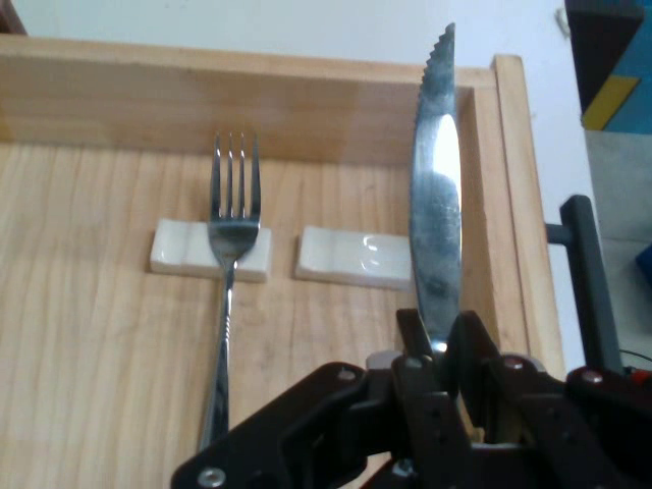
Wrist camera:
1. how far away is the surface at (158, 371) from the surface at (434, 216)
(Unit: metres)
0.250 metres.
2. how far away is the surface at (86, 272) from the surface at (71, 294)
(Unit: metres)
0.017 metres.
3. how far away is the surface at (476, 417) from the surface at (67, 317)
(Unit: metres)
0.305 metres.
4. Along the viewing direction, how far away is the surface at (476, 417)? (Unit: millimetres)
150 millimetres.
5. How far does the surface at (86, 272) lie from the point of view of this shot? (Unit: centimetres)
39.8 centimetres.
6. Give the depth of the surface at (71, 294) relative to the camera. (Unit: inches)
15.4 inches.
